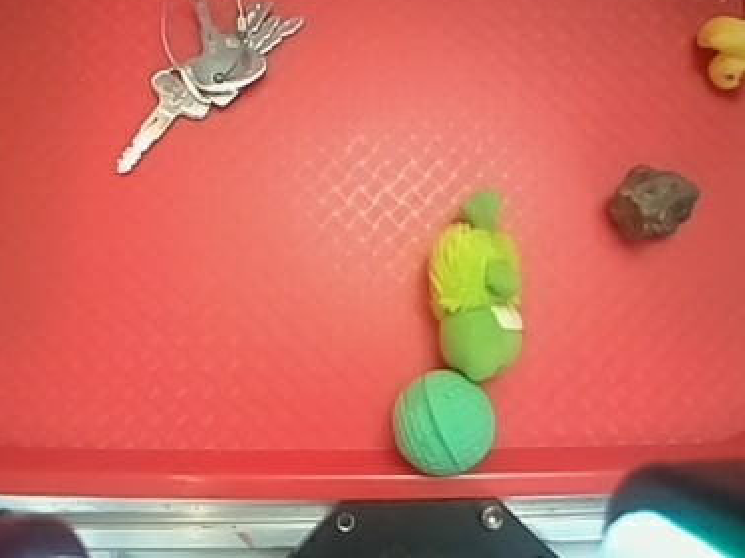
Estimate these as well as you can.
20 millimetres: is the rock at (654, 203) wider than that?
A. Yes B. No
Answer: A
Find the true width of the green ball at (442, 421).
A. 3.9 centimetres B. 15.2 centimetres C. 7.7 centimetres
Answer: A
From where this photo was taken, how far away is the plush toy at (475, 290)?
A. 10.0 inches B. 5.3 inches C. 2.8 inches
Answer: A
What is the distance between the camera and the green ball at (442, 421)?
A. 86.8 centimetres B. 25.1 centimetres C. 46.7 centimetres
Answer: B
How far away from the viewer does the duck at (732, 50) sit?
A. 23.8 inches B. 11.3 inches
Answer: B
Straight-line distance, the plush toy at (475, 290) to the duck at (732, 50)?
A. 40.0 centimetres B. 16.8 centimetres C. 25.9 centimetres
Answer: B
